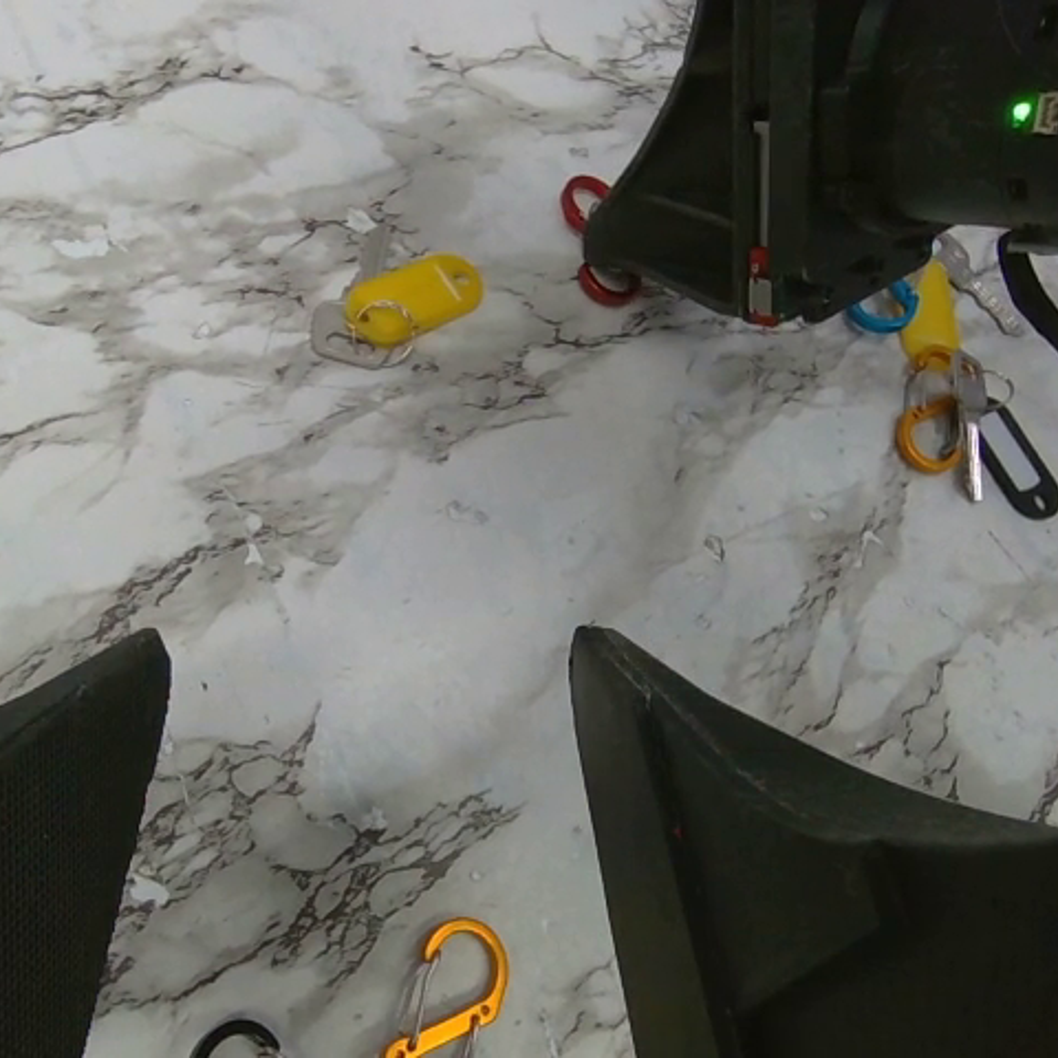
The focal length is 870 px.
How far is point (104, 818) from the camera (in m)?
0.114
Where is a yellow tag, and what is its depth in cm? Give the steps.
Pixel: (406, 303)
Edge pixels: (402, 268), (427, 332)
Apparent size = √((427 − 402)² + (332 − 268)²) = 69 px
Physical size ≈ 2.2 cm
Depth = focal length × physical size ÷ apparent size = 870 × 2.2 ÷ 69 = 27.7 cm
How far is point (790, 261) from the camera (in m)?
0.199
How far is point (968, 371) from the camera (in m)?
0.303
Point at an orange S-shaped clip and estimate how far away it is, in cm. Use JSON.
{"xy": [463, 1023], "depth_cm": 20.2}
